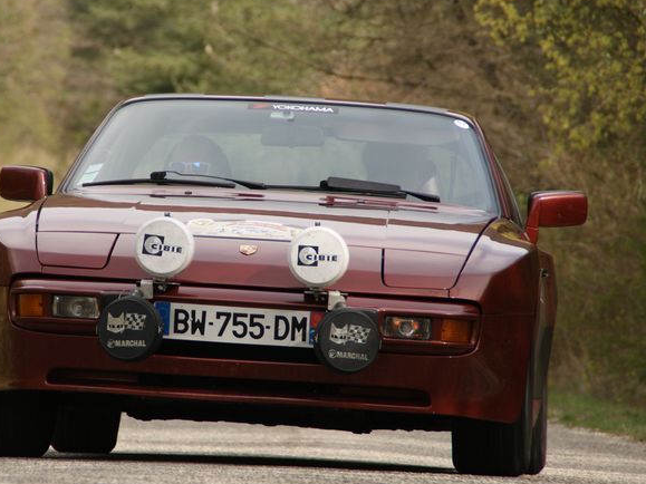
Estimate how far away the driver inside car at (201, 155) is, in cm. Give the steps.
Edge pixels: (166, 161), (230, 166)
Real size ≈ 28.0 cm
Size in pixels = √((230 − 166)² + (166 − 161)²) = 64 px
Focal length ≈ 3880 px
Distance = focal length × real size / size in pixels = 3880 × 28.0 / 64 = 1697.5 cm
